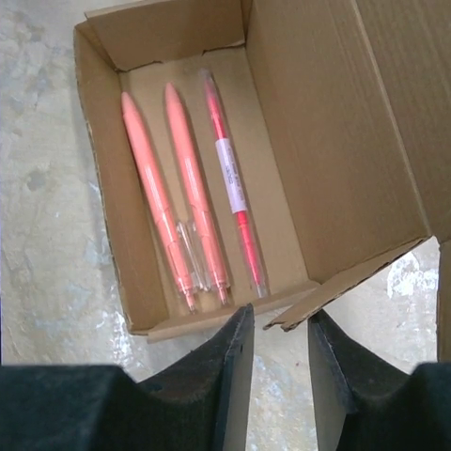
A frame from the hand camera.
Operator: Should someone behind the camera, looking the same way, grab the plain brown corrugated cardboard box seen at <394, 155> with their right or left hand to avoid reaching across their body?
Robot: right
Operator: A hand reaching in from which edge of the photo is less likely to knock the plain brown corrugated cardboard box seen at <394, 155>, right or left?
Robot: left
